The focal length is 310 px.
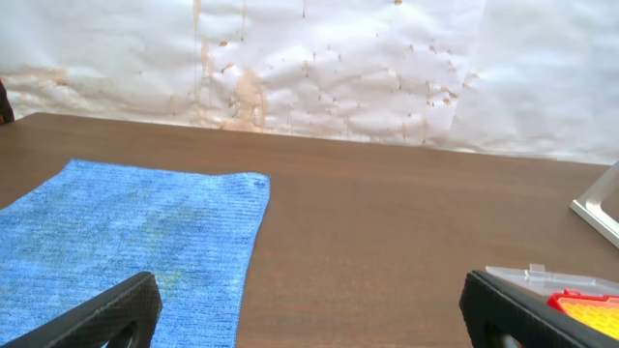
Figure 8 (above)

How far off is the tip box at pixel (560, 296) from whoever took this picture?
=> About 23.9 centimeters.
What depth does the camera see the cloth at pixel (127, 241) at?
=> Around 33.4 centimeters.
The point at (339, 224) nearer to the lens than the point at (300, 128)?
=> yes
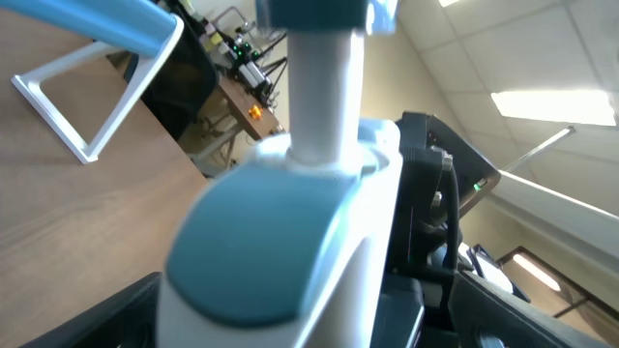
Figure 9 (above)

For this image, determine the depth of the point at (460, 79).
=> Its depth is about 429.0 centimeters.
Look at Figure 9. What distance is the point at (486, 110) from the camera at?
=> Approximately 421.1 centimeters.
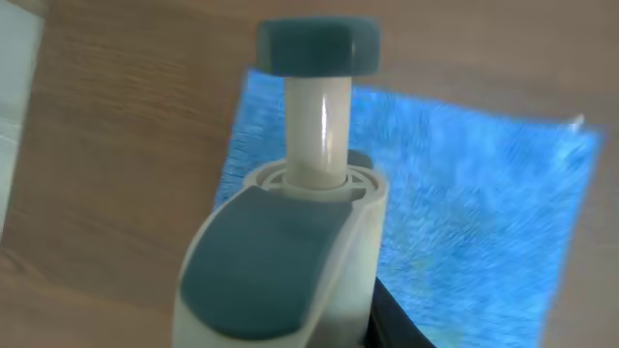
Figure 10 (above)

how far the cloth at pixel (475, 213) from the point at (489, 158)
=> Roughly 4.8 centimeters.
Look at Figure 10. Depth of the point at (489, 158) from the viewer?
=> 26.4 centimeters from the camera.
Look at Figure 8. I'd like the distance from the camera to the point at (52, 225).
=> 34.3 centimeters.
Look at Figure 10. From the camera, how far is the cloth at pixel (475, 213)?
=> Around 26.6 centimeters.
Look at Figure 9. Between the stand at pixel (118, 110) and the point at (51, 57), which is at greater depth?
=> The point at (51, 57) lies farther out.
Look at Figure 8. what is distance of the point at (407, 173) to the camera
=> About 52.7 centimeters from the camera.
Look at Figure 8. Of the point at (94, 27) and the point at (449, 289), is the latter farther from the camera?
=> no
